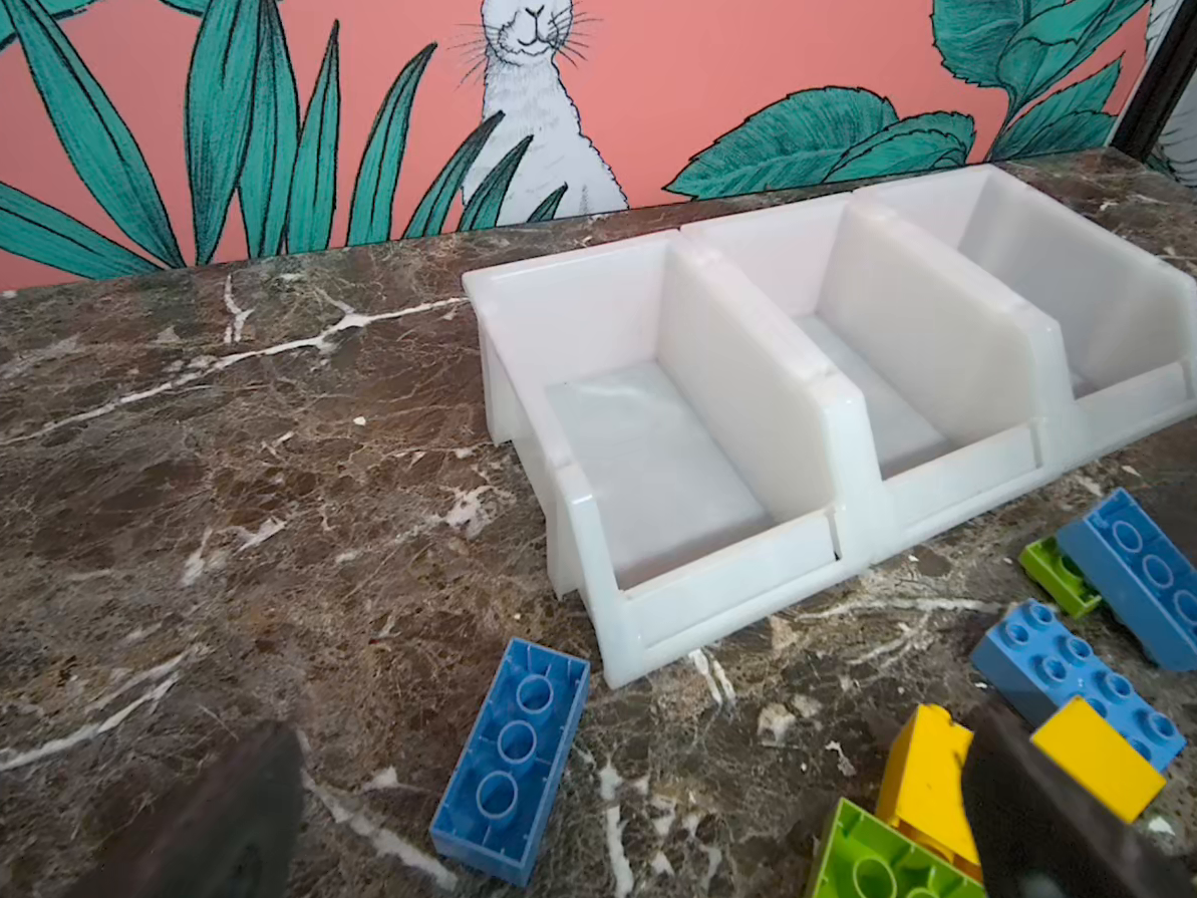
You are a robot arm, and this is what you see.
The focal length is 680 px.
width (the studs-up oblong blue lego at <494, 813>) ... 33 millimeters.
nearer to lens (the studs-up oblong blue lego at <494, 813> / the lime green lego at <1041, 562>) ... The studs-up oblong blue lego.
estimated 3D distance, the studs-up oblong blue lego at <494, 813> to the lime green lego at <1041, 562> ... 254 millimeters.
